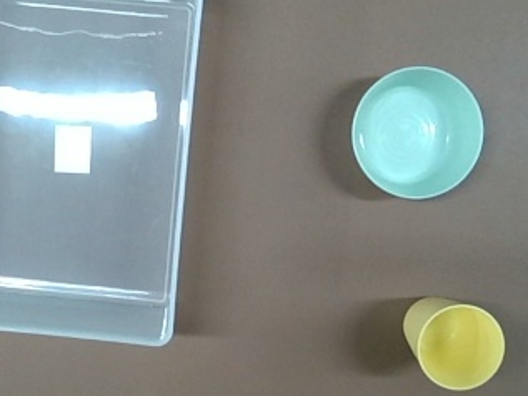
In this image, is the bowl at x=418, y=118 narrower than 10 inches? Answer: Yes.
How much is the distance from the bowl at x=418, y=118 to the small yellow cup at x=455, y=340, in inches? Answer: 8.4 inches.
